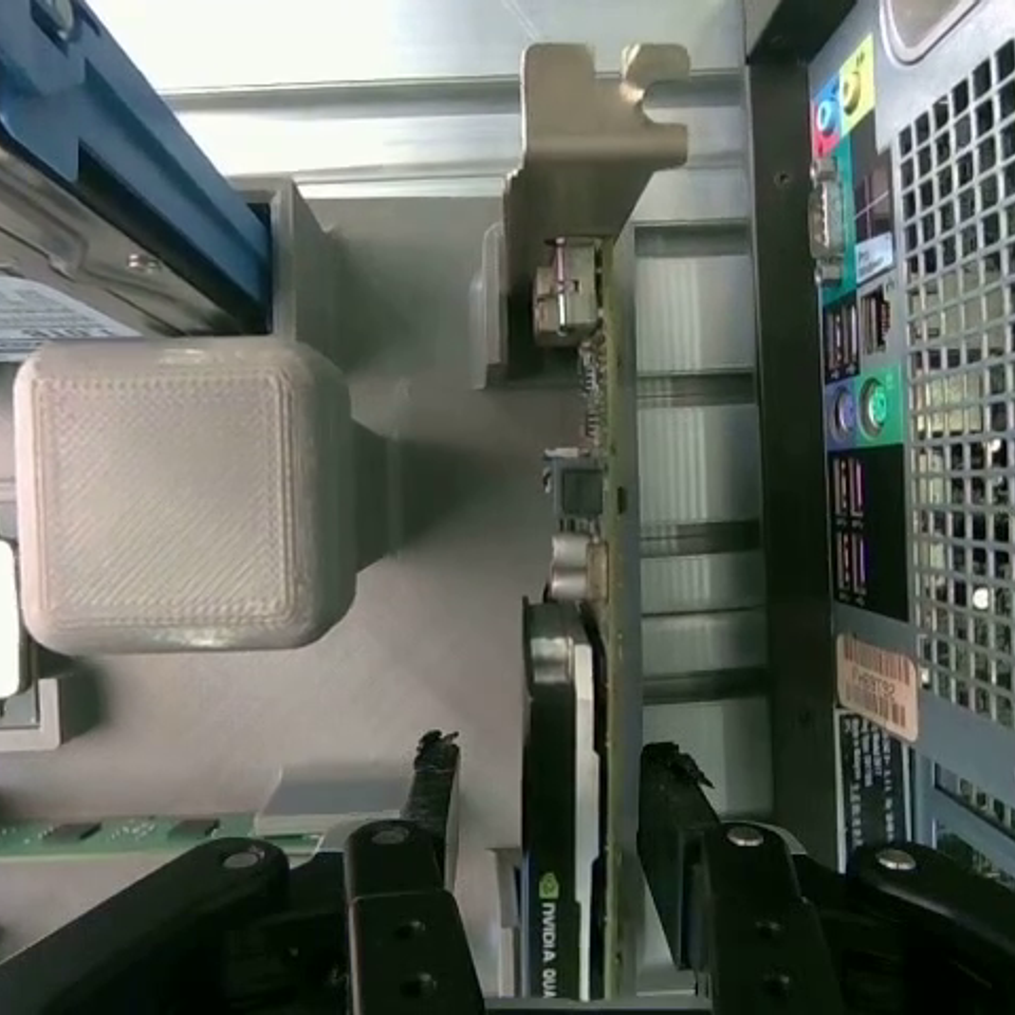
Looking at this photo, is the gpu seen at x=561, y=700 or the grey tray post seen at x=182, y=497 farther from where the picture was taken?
gpu
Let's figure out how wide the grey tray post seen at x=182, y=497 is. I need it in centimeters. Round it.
3
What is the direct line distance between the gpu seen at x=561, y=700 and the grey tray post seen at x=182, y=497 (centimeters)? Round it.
9
